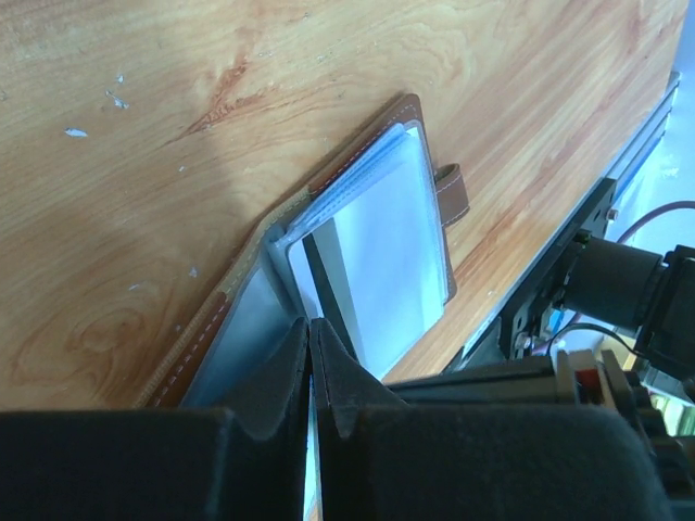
**From this vantage point, how far off is the surface at x=234, y=407 in cm? Tell me briefly.**
Approximately 7.7 cm.

**From this vantage point, how far off is the surface at x=556, y=30 in cm? Tell me briefly.**
Approximately 25.1 cm.

**From this vantage point, how far off is the surface at x=87, y=305 in cm? Tell me briefly.**
Approximately 10.2 cm.

**From this vantage point, how far off is the surface at x=189, y=62 in cm? Tell me briefly.**
Approximately 10.3 cm.

